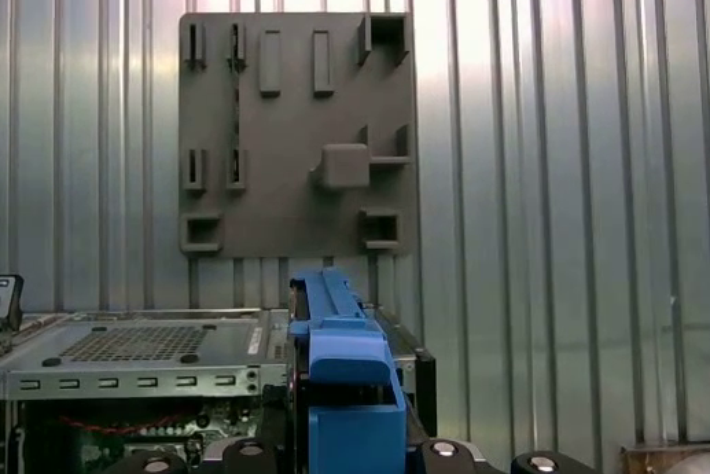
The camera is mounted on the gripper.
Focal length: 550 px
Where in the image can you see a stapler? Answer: I don't see any stapler in this image.
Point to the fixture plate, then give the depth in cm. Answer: (x=293, y=131), 47.7 centimetres
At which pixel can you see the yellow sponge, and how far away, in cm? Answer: I can't find the yellow sponge in this picture.
